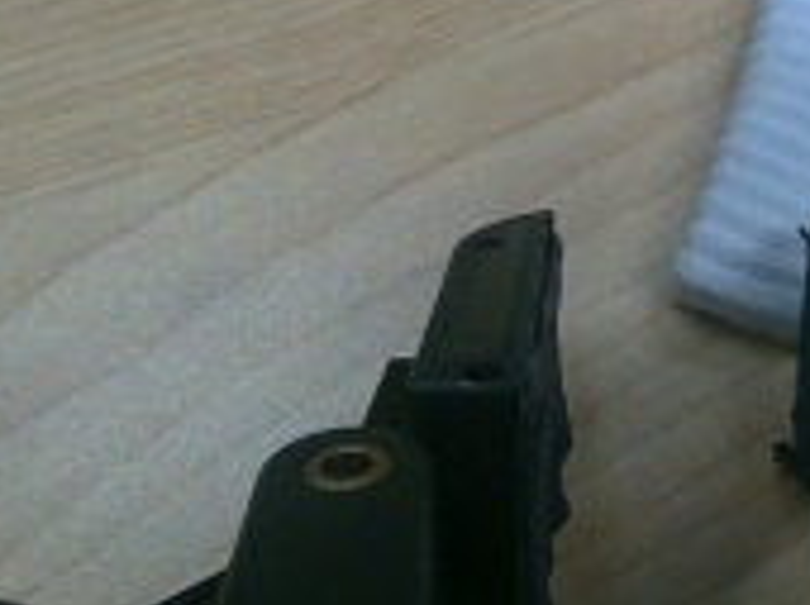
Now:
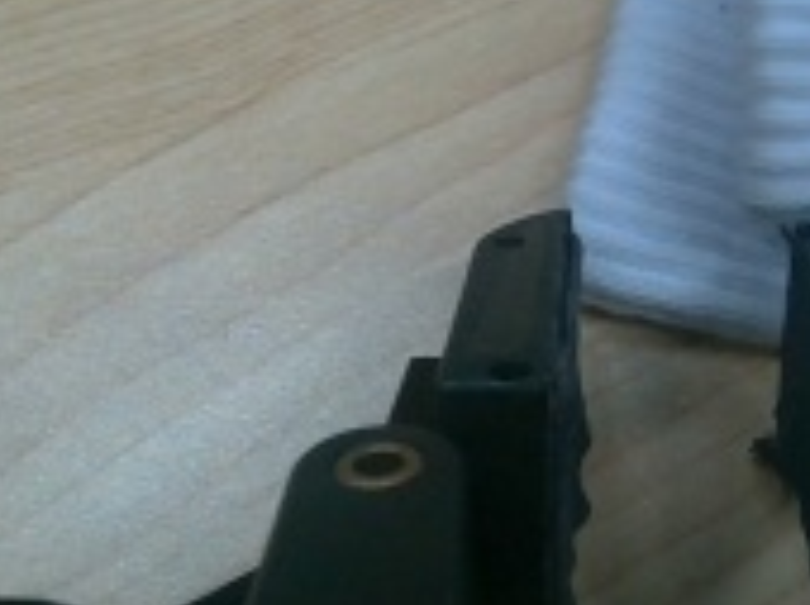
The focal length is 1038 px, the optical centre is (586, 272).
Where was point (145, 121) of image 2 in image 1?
[274, 104]
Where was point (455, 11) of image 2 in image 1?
[578, 0]
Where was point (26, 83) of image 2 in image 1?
[156, 64]
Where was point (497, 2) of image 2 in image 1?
out of view
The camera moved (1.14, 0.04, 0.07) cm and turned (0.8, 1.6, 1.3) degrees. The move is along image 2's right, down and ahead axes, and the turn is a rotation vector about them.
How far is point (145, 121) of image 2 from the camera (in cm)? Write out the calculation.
Match in image 1: (274, 104)
Lens distortion: small
Without the rotation = (274, 104) rotated by (-0.8, -1.6, -1.3) degrees = (239, 125)
Parallax in x = 239 − 145 = 94 px
Pixels from centre = 239 − 586 = -347 px
Depth = (focal length × move right − pixels from centre × move ahead) / parallax = (1038 × 1.14 − (-347) × 0.07) / 94 = (1183.32 − (-24.29)) / 94 = 1207.61 / 94 = 12.8 cm
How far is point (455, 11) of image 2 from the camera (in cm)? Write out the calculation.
Match in image 1: (578, 0)
Lens distortion: small
Without the rotation = (578, 0) rotated by (-0.8, -1.6, -1.3) degrees = (543, 16)
Parallax in x = 543 − 455 = 88 px
Pixels from centre = 543 − 586 = -43 px
Depth = (focal length × move right − pixels from centre × move ahead) / parallax = (1038 × 1.14 − (-43) × 0.07) / 88 = (1183.32 − (-3.01)) / 88 = 1186.33 / 88 = 13.5 cm
